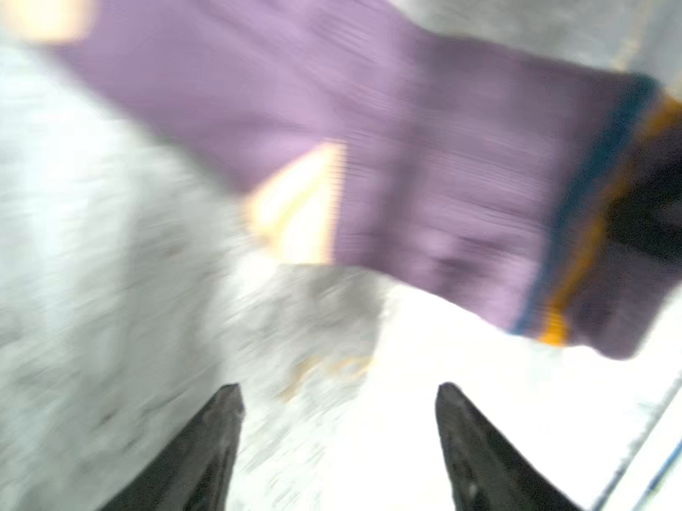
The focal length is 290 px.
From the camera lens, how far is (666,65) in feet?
0.37

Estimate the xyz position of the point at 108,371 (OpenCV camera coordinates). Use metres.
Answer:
(-0.134, 0.062, 0.168)

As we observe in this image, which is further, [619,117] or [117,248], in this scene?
[117,248]

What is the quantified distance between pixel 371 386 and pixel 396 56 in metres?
0.15

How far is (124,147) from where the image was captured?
13.9cm

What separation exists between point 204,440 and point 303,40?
0.455 feet

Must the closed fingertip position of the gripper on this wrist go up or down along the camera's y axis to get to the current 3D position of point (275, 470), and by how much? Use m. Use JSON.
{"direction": "down", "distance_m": 0.070}

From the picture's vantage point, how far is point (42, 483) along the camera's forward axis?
191 millimetres

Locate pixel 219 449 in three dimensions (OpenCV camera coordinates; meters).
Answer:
(-0.031, 0.047, 0.077)

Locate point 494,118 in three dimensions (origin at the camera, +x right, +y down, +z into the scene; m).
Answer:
(0.066, -0.055, 0.120)

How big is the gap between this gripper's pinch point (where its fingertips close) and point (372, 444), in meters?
0.08

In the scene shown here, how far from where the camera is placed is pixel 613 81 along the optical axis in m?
0.11

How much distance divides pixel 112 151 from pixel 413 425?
0.20m

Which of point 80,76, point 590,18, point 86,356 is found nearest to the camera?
point 590,18

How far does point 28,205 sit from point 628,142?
0.923 ft

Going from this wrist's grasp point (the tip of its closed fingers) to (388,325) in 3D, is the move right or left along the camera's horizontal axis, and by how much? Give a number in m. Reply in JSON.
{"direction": "right", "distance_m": 0.025}

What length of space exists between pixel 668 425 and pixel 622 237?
0.10 metres

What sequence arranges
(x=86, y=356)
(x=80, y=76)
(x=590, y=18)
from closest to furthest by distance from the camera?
(x=590, y=18) < (x=80, y=76) < (x=86, y=356)

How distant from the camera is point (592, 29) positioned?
4.37 inches

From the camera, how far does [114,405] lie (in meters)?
0.17

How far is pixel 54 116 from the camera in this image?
0.455 feet

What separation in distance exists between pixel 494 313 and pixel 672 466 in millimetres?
117

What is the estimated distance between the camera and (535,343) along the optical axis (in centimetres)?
14.1

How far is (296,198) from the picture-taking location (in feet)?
0.45

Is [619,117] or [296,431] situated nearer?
[619,117]

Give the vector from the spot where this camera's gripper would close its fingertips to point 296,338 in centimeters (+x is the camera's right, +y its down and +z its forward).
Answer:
(-2.3, -0.6, 5.6)

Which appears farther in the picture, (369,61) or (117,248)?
(117,248)
